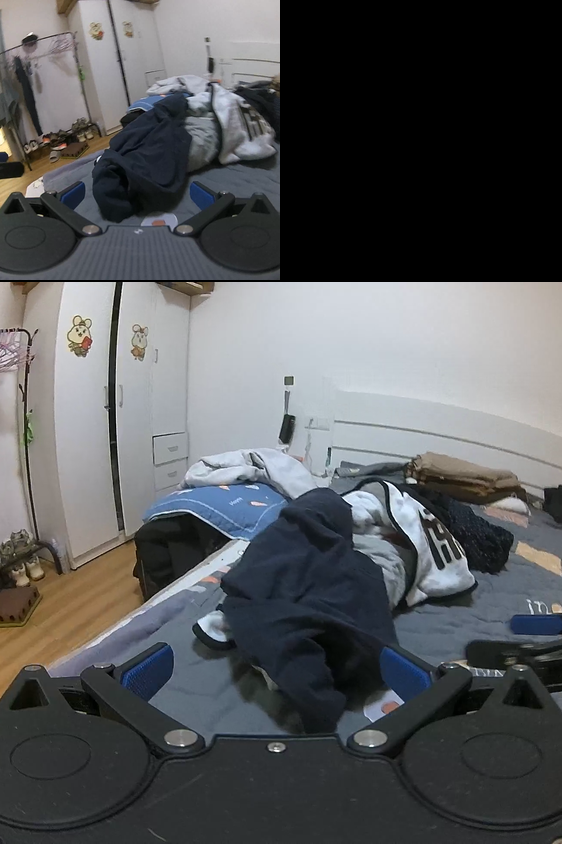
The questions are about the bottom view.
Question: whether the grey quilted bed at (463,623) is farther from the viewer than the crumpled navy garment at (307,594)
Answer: yes

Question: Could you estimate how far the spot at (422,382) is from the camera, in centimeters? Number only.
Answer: 151.9

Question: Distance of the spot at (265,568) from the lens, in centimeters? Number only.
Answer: 42.6

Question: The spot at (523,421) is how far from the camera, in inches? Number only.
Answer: 53.3

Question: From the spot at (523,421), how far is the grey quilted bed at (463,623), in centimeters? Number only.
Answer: 168.2

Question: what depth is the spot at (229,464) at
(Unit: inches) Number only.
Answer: 43.9

